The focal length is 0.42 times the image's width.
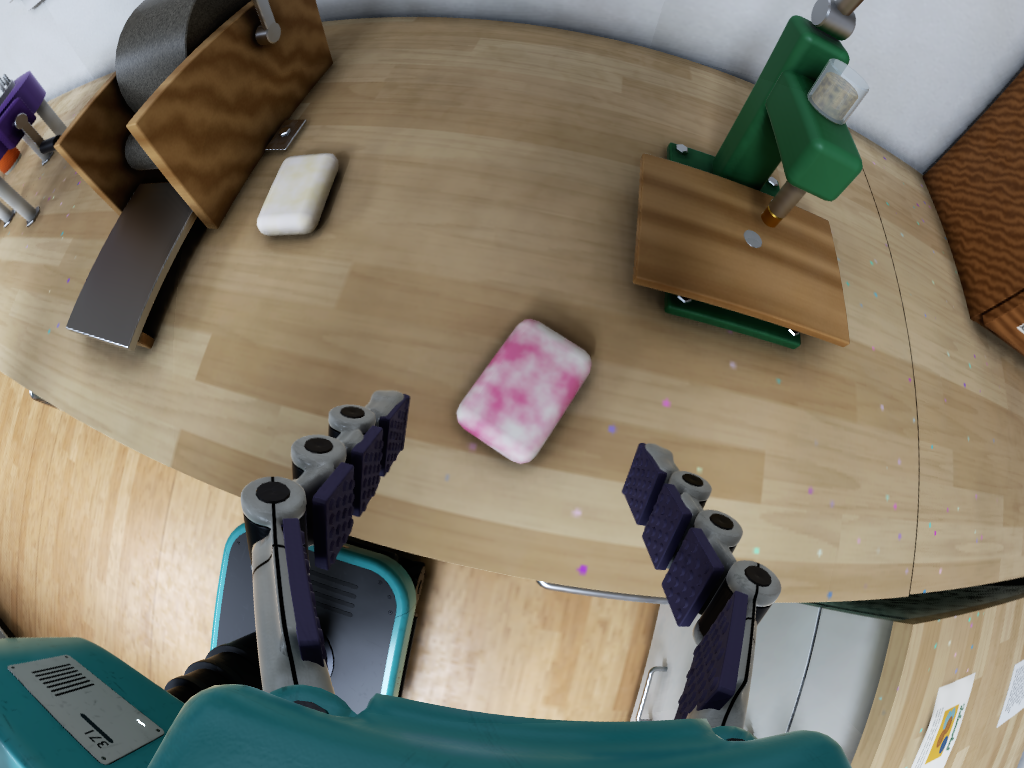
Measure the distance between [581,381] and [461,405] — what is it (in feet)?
0.26

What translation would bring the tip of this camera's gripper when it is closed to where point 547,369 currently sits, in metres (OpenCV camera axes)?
(0.020, -0.036, 0.131)

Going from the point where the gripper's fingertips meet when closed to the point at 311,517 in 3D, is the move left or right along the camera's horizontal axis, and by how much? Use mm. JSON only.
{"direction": "left", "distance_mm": 52}

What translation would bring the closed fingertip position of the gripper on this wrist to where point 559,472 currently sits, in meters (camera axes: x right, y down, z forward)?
(0.029, 0.032, 0.137)

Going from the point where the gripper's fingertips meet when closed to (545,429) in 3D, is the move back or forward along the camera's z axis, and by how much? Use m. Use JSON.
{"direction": "forward", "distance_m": 0.123}

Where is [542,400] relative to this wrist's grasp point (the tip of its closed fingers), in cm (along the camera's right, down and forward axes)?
(1.6, -1.6, 12.5)

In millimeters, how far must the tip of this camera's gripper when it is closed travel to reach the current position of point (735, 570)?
80

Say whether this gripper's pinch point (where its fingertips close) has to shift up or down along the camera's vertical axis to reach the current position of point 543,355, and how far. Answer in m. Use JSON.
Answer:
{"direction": "up", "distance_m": 0.046}

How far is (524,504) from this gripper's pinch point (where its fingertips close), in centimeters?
14.0

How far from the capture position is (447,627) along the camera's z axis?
100.1 centimetres

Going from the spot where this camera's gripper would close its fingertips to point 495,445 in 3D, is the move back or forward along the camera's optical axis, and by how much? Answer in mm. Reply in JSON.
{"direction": "forward", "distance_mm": 121}

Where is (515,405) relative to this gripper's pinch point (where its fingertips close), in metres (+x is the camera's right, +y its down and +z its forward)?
(-0.001, -0.013, 0.124)

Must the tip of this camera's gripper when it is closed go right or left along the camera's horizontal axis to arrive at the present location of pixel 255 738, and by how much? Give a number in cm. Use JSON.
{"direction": "left", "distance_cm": 2.7}

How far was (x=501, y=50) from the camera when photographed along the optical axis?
1.393 feet

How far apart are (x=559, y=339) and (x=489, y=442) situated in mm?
82

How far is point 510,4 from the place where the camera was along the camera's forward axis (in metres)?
0.43

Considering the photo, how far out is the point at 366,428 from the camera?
0.406 ft

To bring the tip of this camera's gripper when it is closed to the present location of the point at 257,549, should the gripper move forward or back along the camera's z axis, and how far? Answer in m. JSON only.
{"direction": "back", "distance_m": 0.074}

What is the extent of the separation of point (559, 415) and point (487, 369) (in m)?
0.06

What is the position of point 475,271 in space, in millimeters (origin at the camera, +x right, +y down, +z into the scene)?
(-28, -87, 326)
